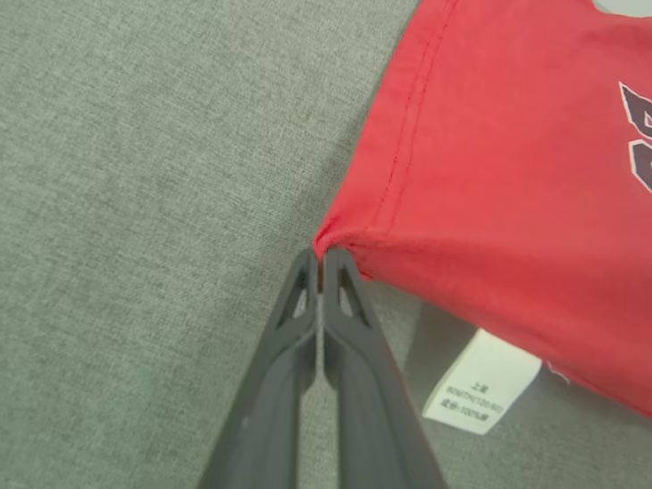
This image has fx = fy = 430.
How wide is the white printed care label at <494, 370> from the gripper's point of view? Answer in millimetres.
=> 33
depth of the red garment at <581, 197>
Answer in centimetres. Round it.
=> 19
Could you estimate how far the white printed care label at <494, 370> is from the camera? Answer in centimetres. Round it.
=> 14
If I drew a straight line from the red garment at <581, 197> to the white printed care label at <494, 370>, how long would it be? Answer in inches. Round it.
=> 4
